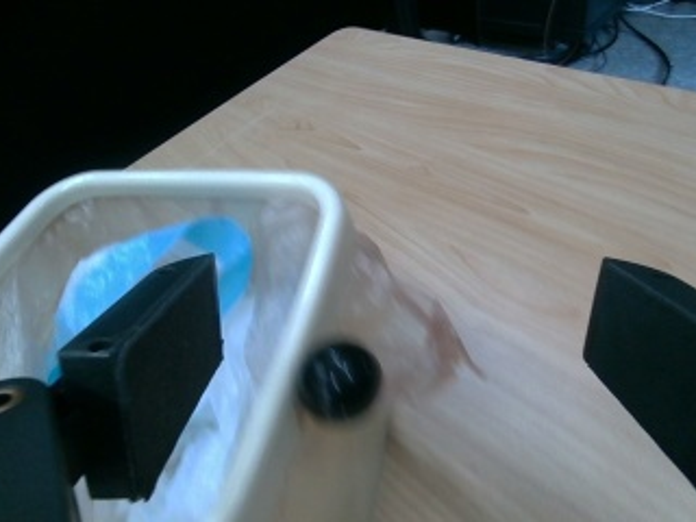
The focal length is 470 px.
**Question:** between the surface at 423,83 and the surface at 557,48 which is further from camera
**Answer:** the surface at 557,48

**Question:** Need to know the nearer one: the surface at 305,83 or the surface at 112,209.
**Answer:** the surface at 112,209

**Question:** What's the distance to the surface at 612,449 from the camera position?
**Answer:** about 230 millimeters

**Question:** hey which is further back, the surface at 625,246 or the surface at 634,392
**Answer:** the surface at 625,246

